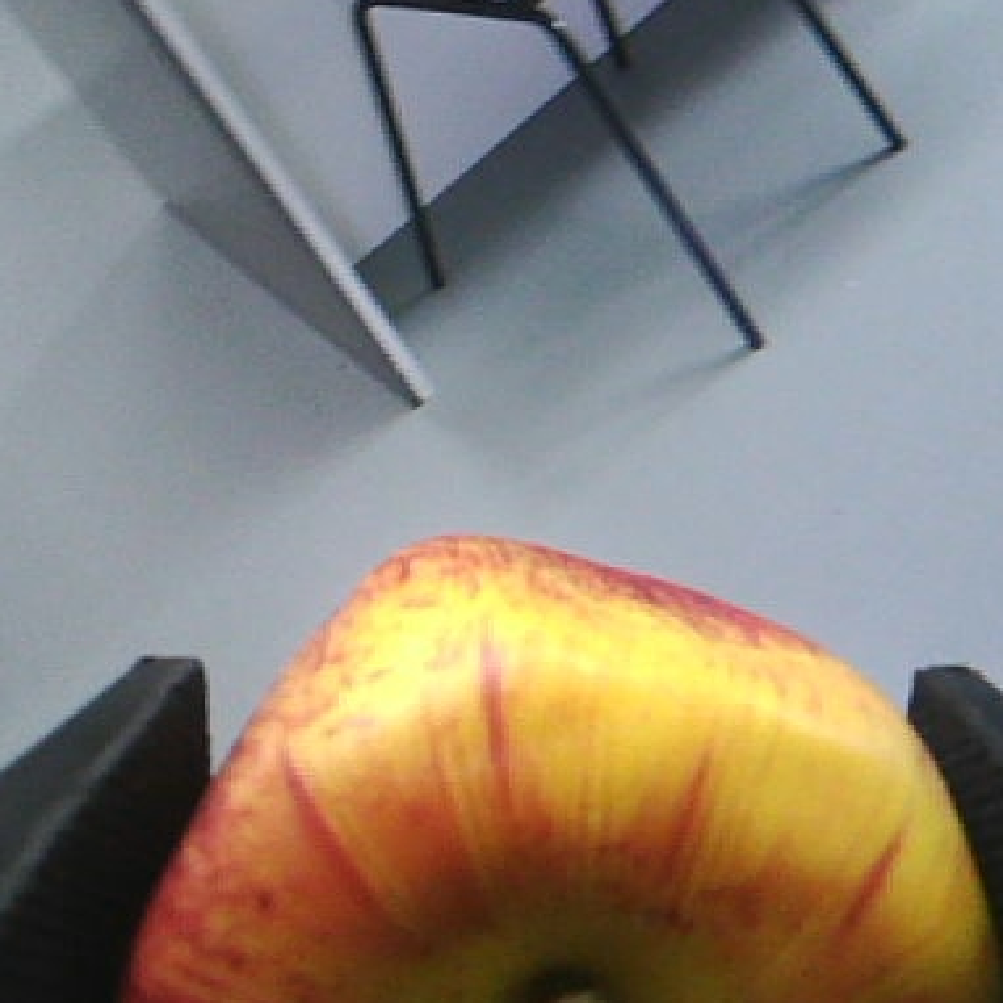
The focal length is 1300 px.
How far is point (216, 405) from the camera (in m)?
1.824
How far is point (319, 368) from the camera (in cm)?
179.7
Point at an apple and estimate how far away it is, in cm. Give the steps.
Position in the image: (557, 828)
Opposite edges: (195, 820), (957, 820)
Size in pixels = 957 − 195 = 762 px
Physical size ≈ 5.8 cm
Depth = focal length × physical size ÷ size in pixels = 1300 × 5.8 ÷ 762 = 9.9 cm
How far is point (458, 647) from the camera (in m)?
0.096
